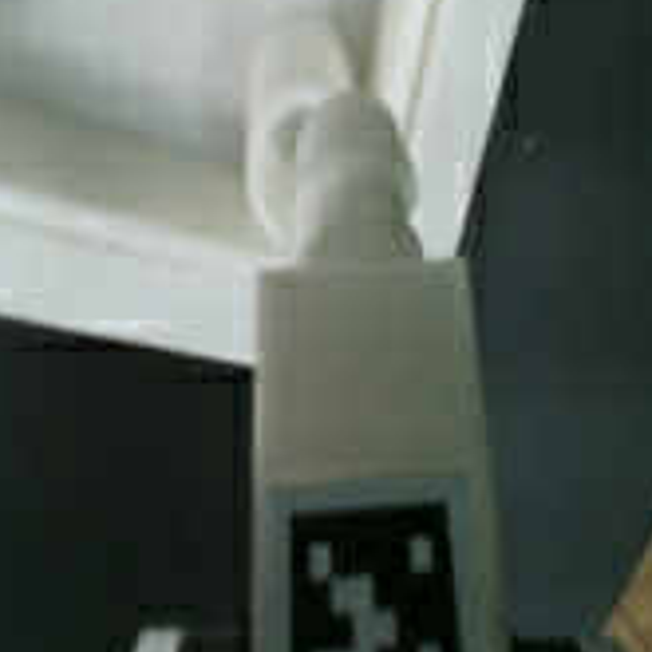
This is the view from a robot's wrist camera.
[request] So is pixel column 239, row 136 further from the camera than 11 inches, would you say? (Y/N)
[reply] N
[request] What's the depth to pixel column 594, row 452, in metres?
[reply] 0.276 metres
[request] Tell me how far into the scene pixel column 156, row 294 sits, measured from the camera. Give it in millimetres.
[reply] 193 millimetres
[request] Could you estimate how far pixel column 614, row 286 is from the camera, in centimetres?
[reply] 24.0 centimetres
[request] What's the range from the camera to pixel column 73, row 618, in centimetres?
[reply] 30.3 centimetres
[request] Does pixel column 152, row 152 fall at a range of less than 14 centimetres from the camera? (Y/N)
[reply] N
